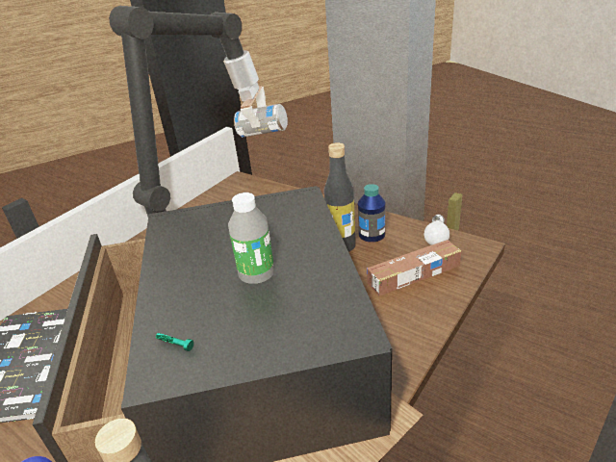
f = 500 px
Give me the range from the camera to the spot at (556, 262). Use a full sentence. Seen from the camera, the spot at (556, 262) lies at a depth of 231 cm.
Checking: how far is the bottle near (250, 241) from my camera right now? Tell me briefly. The depth of the bottle near (250, 241) is 69 cm.
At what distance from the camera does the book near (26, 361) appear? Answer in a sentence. The camera's distance to the book near (26, 361) comes out to 85 cm.
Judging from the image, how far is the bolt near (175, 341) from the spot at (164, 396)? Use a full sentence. The bolt near (175, 341) and the spot at (164, 396) sit about 8 cm from each other.
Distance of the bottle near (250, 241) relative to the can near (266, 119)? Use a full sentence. The estimated distance from the bottle near (250, 241) to the can near (266, 119) is 62 cm.
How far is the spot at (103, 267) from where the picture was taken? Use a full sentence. The estimated depth of the spot at (103, 267) from the camera is 88 cm.
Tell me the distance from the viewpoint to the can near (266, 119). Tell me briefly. The depth of the can near (266, 119) is 123 cm.
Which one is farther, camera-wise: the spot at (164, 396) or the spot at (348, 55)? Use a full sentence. Of the spot at (164, 396) and the spot at (348, 55), the camera is farther from the spot at (348, 55).
